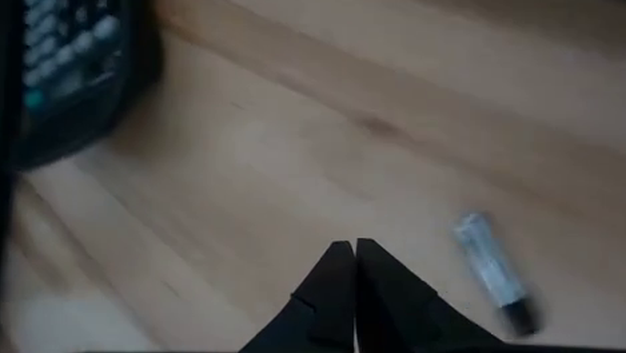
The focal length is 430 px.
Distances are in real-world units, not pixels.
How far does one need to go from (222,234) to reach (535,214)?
0.488 ft

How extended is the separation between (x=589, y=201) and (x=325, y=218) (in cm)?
9.8

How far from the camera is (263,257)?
214mm

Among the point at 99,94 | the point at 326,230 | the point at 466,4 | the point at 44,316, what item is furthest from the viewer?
the point at 44,316

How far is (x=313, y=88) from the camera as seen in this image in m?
0.190

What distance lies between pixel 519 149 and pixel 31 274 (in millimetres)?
389

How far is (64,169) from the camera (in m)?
0.317

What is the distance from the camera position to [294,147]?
7.81 inches

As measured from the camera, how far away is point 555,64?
5.45 inches

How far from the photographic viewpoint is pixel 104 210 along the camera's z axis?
291 mm

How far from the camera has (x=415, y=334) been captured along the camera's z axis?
0.201 ft

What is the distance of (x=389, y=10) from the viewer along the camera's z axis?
0.168m

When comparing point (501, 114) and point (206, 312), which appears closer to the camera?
point (501, 114)

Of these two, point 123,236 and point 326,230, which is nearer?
point 326,230

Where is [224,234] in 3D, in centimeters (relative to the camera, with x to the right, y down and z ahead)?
(-4.6, 3.0, 22.8)

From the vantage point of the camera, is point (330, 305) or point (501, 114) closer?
point (330, 305)

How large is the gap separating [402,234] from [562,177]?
5.9cm

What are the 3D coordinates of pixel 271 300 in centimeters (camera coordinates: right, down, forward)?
(-2.0, 6.1, 21.3)

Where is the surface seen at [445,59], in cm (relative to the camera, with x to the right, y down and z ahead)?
(4.7, -4.2, 15.8)

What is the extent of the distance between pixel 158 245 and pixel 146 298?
0.130 feet

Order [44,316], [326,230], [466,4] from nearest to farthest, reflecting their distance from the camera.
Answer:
1. [466,4]
2. [326,230]
3. [44,316]

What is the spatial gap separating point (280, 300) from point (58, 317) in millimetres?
237

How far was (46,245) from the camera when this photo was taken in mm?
343
